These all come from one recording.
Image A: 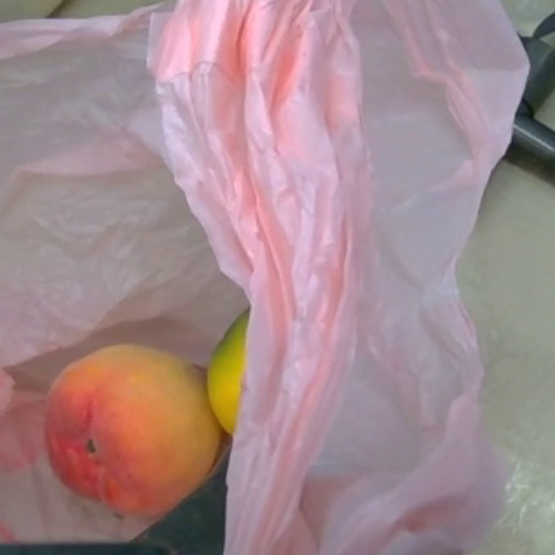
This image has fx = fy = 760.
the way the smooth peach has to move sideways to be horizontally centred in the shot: right.
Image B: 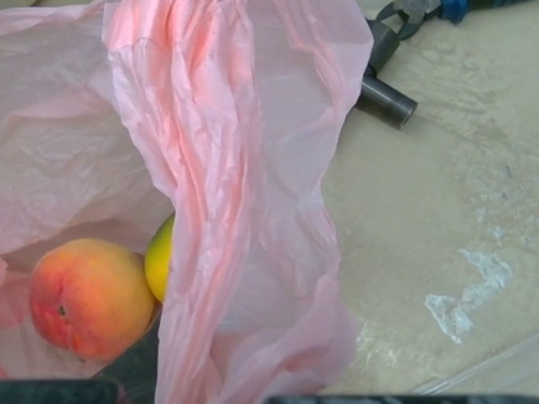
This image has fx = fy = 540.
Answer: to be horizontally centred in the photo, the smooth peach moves right.
